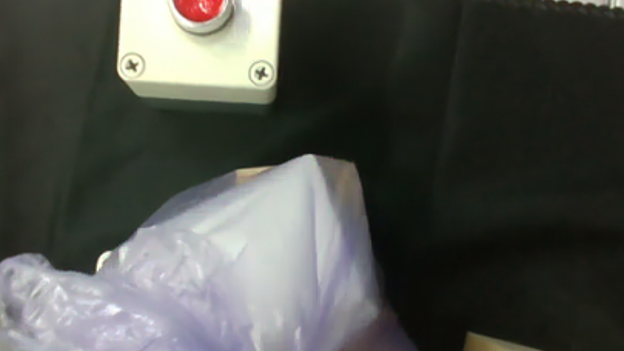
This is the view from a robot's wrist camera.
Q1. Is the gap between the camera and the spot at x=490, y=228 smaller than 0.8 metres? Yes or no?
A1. Yes

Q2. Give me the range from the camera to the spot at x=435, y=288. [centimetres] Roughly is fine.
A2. Somewhere near 39 centimetres.

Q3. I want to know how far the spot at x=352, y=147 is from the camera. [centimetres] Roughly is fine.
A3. I'd estimate 39 centimetres.

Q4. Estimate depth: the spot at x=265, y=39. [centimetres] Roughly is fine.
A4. Around 31 centimetres.

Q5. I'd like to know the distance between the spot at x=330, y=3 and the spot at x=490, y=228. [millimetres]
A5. The distance is about 155 millimetres.

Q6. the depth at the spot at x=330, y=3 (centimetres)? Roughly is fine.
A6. 40 centimetres.

